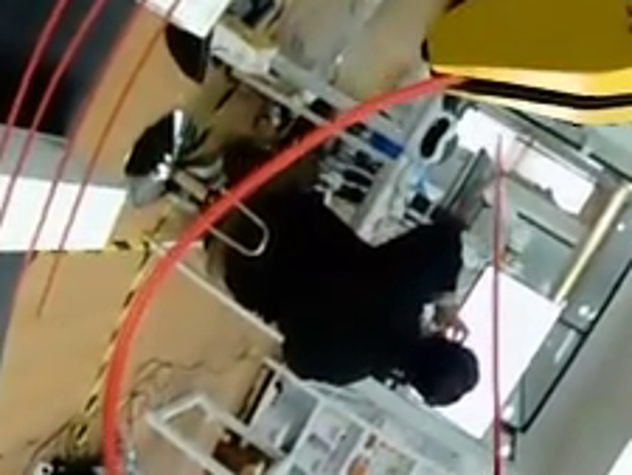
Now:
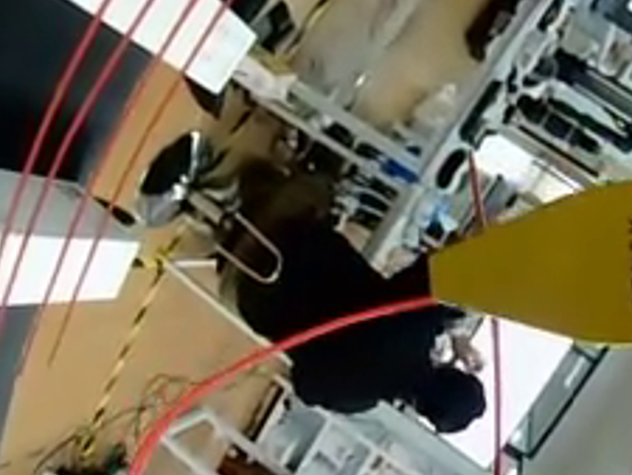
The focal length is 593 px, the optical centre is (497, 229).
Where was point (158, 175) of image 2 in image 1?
[142, 155]
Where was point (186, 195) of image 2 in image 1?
[171, 174]
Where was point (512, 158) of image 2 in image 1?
[495, 135]
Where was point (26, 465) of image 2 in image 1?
[21, 455]
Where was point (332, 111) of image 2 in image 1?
[315, 86]
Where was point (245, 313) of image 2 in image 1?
[234, 289]
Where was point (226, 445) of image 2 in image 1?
[219, 429]
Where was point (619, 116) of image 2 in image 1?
hidden
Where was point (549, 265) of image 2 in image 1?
[534, 7]
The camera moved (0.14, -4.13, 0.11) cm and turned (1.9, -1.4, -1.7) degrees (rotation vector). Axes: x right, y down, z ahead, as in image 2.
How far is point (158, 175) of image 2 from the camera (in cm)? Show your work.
Same point in image 1: (142, 155)
Lens distortion: too large to triangulate
Depth ≈ 175.1 cm
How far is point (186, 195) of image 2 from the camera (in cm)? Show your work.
Same point in image 1: (171, 174)
Lens distortion: too large to triangulate
Depth ≈ 184.5 cm
